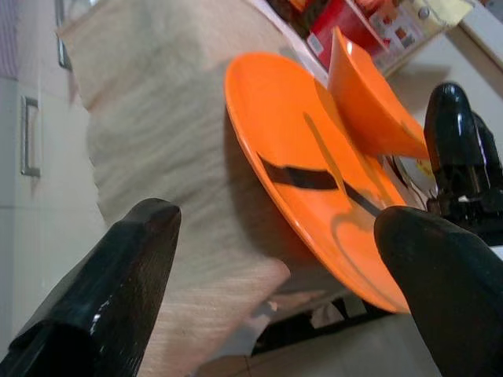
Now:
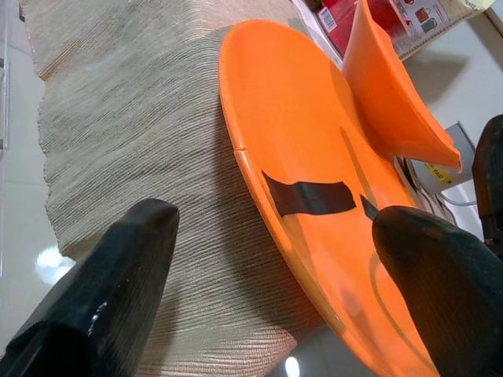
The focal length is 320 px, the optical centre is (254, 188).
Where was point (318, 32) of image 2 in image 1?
[308, 56]
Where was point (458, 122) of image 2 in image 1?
hidden
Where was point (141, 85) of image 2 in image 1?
[167, 106]
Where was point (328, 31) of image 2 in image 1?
[317, 54]
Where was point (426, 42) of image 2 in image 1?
[408, 56]
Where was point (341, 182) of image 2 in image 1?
[326, 171]
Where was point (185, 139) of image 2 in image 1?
[203, 140]
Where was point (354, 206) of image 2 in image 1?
[336, 188]
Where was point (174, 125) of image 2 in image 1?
[194, 131]
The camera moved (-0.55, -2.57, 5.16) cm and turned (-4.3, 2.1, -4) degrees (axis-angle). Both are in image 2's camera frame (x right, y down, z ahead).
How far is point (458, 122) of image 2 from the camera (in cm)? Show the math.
Match in image 1: hidden, so can't triangulate
Depth by eye ≈ 45.5 cm
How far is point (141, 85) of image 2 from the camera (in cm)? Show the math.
Match in image 1: (167, 106)
Lens distortion: small
Without the rotation = (167, 106) rotated by (4.3, -2.1, 4) degrees = (159, 72)
Disparity in x = 159 − 141 = 18 px
Pixels from centre = 159 − 254 = -95 px
Depth = (focal length × move right − pixels from centre × move ahead) / disparity = (320 × (-0.55) − (-95) × 5.16) / 18 = (-176 − (-490.2)) / 18 = 314.2 / 18 = 17.5 cm
